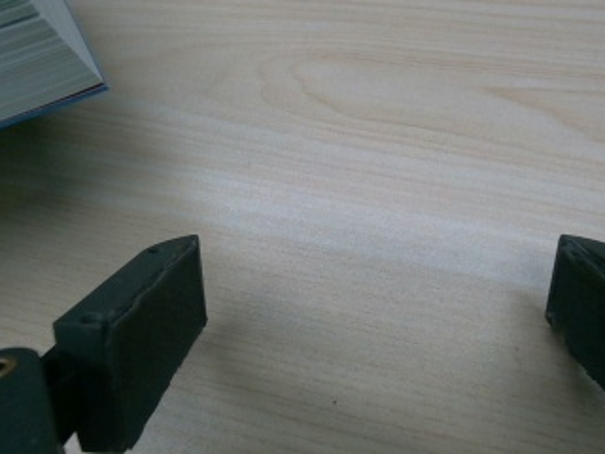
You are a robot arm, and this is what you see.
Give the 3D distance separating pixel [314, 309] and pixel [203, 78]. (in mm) That's roughly 99mm.
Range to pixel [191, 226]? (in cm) Pixel [191, 226] sits about 12.3cm away.
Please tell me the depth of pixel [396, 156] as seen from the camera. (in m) I'd estimate 0.125m.
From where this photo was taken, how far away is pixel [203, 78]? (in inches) Roughly 6.1in from the viewpoint.
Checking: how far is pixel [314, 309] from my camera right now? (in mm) About 105mm from the camera.
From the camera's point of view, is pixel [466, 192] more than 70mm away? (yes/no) Yes.
